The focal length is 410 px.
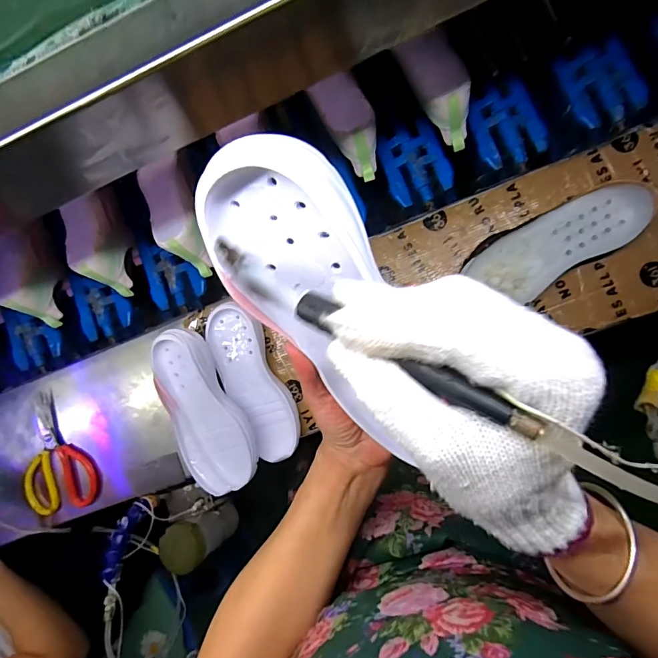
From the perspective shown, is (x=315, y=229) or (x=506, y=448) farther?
(x=315, y=229)

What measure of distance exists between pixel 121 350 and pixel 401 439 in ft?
1.99

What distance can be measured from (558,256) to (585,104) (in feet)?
0.73

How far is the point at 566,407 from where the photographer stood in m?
0.15

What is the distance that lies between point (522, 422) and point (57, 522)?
2.586 ft

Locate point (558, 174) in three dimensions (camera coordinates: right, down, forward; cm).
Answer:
(29.9, -20.1, 53.3)

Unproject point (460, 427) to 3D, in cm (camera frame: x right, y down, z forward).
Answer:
(5.2, 3.9, 16.1)

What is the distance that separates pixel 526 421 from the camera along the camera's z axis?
150 millimetres

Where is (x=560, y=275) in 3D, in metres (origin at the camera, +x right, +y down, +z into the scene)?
(0.299, -0.069, 0.529)

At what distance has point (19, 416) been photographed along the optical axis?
0.67 m

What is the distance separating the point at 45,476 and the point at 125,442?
0.14m

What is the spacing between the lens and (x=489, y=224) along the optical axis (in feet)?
1.82

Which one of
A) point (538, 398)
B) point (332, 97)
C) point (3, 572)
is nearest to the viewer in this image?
point (538, 398)

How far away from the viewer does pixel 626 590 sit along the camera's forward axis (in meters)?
0.21

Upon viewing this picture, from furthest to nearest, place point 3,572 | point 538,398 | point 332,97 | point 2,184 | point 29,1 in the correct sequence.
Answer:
point 2,184, point 3,572, point 332,97, point 29,1, point 538,398

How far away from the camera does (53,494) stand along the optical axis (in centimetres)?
64.6

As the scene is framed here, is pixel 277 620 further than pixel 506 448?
Yes

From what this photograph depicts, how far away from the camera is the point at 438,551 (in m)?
0.34

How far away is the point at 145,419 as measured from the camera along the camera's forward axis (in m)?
0.64

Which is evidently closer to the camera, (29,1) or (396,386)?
(396,386)

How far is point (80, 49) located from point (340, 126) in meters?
0.35

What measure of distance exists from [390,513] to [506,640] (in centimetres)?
16.2

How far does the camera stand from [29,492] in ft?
2.10
